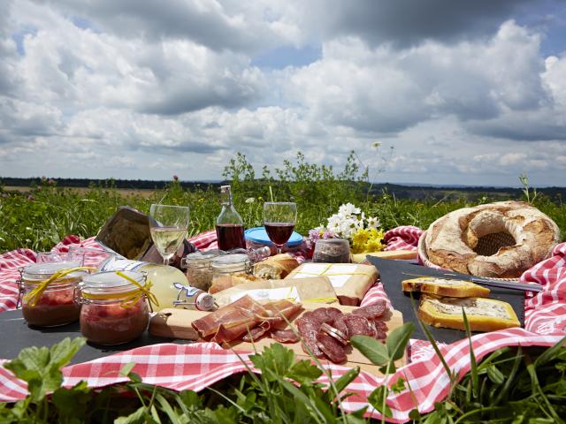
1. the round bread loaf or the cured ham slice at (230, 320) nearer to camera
cured ham slice
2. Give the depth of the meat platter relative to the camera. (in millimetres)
834
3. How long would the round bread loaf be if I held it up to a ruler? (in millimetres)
289
